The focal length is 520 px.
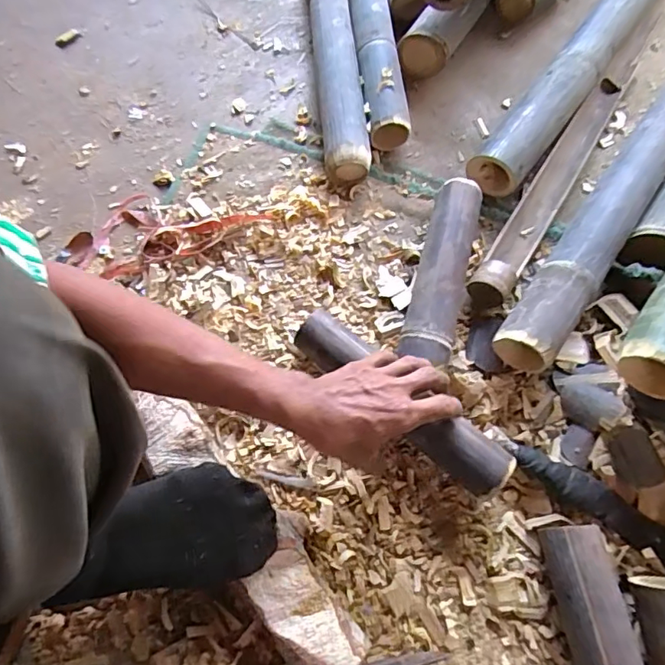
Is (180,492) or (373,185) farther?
(373,185)

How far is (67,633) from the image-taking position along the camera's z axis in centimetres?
51.6

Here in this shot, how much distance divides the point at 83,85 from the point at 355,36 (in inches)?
17.01

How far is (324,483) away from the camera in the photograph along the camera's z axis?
58.8cm

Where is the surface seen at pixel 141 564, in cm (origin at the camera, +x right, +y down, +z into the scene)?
(-17.2, 20.4, 46.6)

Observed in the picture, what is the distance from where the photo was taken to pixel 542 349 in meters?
0.597

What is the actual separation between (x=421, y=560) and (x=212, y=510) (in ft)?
0.761

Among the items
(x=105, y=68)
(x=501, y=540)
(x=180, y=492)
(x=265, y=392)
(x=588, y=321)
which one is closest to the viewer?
(x=265, y=392)

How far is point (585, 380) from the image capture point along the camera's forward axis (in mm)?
648

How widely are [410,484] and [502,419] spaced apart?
133 mm

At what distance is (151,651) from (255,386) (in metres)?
0.297

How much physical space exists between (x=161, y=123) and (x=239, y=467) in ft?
1.704

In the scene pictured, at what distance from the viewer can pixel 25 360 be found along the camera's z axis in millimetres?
146

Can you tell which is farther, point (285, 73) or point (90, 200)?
point (285, 73)

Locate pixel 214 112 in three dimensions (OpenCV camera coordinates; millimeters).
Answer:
(-184, -341, 771)

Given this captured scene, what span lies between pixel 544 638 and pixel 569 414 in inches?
9.02

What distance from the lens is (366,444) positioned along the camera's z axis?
1.621ft

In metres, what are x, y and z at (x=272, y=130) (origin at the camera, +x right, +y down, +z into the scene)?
(-0.092, -0.306, 0.763)

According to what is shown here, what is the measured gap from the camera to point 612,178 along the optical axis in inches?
27.99

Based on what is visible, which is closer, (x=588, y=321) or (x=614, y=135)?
(x=588, y=321)

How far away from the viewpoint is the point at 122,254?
669 millimetres

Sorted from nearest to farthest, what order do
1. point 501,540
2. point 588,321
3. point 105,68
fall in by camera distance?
point 501,540, point 588,321, point 105,68

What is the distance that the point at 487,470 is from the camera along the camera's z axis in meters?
0.553
